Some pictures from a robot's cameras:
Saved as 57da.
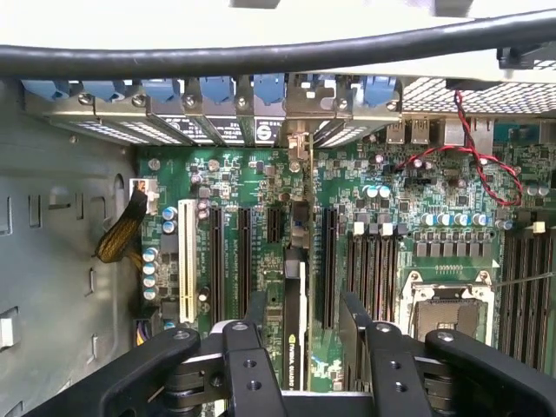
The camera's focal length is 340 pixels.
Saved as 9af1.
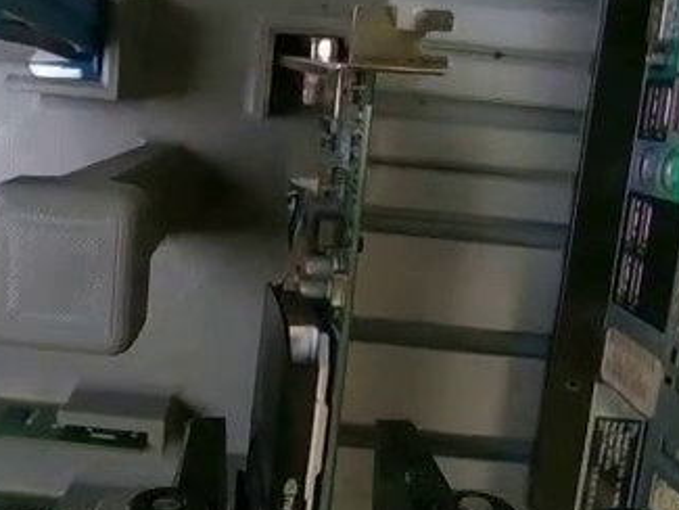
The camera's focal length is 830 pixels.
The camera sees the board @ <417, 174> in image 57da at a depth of 0.254 m.
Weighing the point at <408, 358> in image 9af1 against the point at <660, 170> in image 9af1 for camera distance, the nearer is the point at <660, 170> in image 9af1.
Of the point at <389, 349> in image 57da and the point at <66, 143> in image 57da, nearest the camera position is the point at <389, 349> in image 57da.
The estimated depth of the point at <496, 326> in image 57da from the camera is 0.268 m.
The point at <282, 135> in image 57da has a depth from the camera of 0.199 m.
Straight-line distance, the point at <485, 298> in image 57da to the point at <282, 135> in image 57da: 0.205 m.
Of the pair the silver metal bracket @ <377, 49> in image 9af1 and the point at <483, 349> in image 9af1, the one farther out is the point at <483, 349> in image 9af1.
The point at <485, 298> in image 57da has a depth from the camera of 0.264 m.
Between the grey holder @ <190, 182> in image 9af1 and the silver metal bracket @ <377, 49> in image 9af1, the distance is 0.135 m.
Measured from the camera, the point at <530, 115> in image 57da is 0.221 m away.
